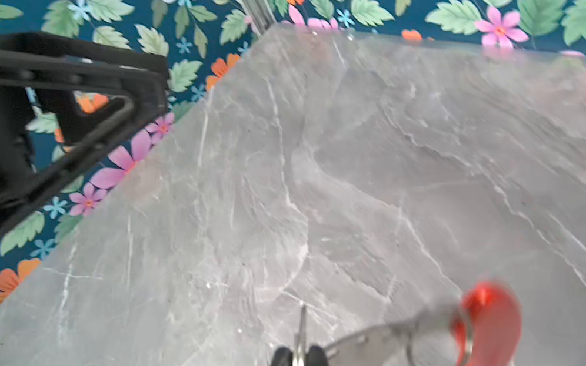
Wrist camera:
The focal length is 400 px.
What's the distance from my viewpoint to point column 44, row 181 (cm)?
14.4 cm.
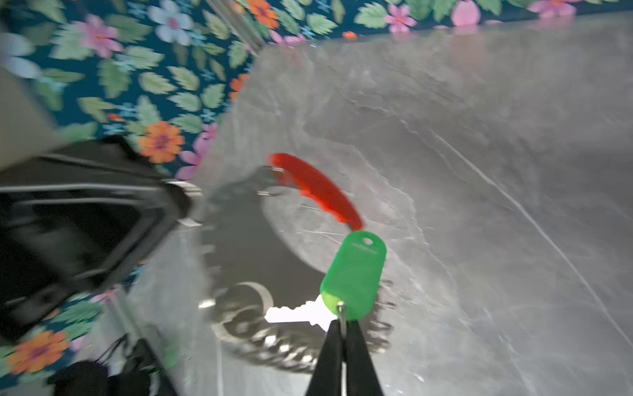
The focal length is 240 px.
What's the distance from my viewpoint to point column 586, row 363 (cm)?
19.3 cm.
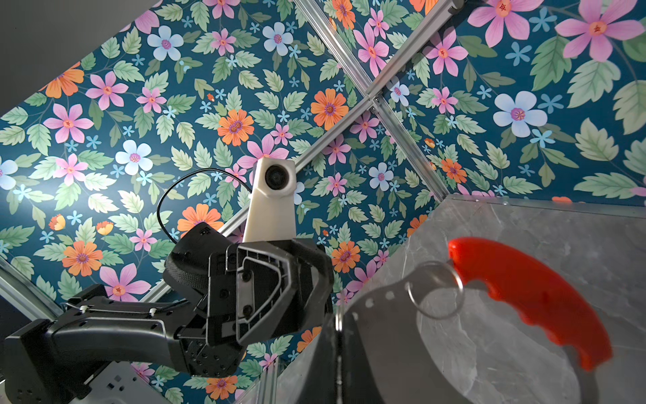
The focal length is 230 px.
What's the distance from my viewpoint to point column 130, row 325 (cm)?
24.7 cm.
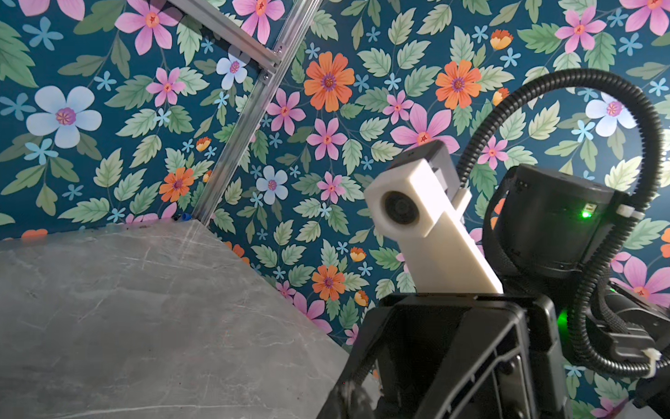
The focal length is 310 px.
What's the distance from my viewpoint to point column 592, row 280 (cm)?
18.1 cm.
